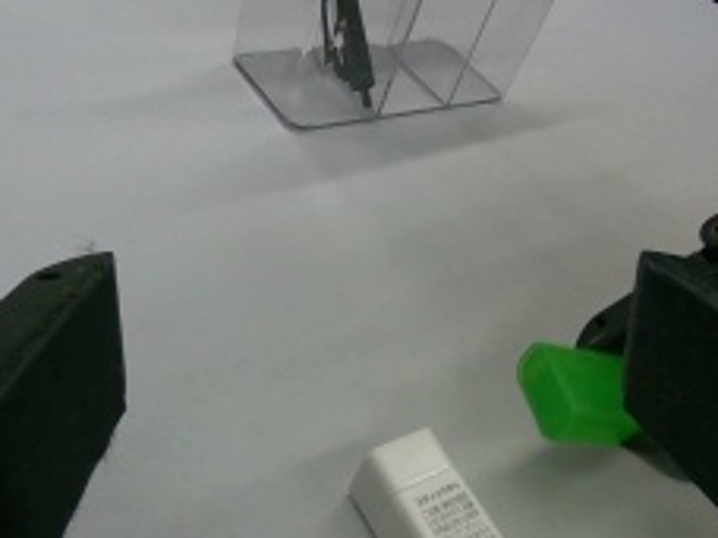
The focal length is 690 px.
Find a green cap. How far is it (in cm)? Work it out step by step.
Position in the image: (574, 388)
Endpoints: (579, 350), (579, 442)
Span in pixels = 442 - 350 = 92 px
Physical span ~ 2.2 cm
Depth = focal length * physical span / span in pixels = 690 * 2.2 / 92 = 16.5 cm
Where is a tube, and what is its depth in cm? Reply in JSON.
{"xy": [448, 533], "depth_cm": 14.6}
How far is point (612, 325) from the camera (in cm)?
17.7
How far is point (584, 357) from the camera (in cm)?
16.5
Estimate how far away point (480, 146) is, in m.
0.307
